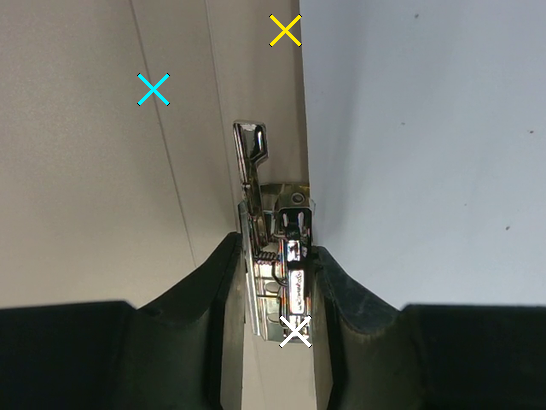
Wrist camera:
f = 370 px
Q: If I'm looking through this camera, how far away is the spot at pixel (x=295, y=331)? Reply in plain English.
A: It's roughly 6.8in from the lens.
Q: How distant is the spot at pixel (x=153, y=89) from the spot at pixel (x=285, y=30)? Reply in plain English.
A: They're about 1.8in apart.
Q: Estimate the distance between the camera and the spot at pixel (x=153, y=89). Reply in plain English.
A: Around 4.7in.
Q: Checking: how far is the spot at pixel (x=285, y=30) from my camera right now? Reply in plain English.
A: 4.4in.
